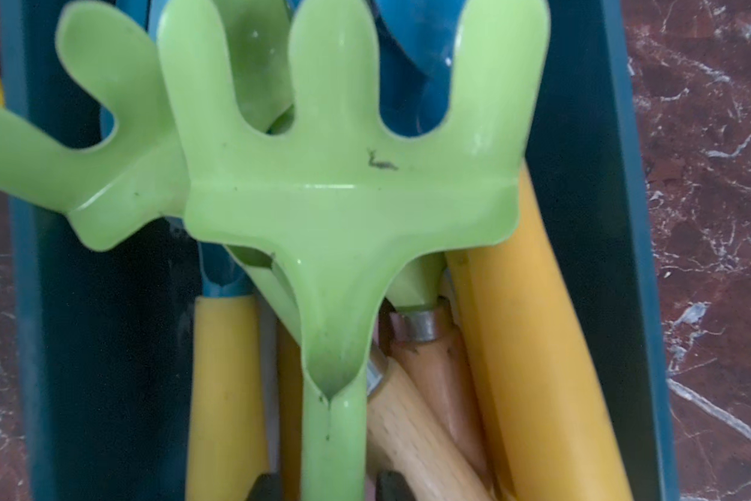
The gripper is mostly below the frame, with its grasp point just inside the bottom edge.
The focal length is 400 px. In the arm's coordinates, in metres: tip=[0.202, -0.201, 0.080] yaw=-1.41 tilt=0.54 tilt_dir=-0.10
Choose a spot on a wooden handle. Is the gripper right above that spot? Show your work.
Wooden handle: pixel (410, 446)
Going straight down, the gripper lands at: (328, 489)
Offset right in the image ≈ 0.020 m
Offset up in the image ≈ 0.010 m
Image right, in the arm's axes = (cos(yaw), sin(yaw)) = (cos(-1.41), sin(-1.41)) = (0.160, -0.987)
Image up, in the arm's axes = (-sin(yaw), cos(yaw)) = (0.987, 0.160)
Move = offset right × image right + offset up × image up = 0.020 × (0.160, -0.987) + 0.010 × (0.987, 0.160) = (0.013, -0.018) m
Goal = tip + move = (0.202, -0.201) + (0.013, -0.018) = (0.215, -0.219) m
Length of the move = √(0.013² + (-0.018)²) = 0.022 m
Lined up (within 0.02 m)? 0.022 ≥ 0.02, so no
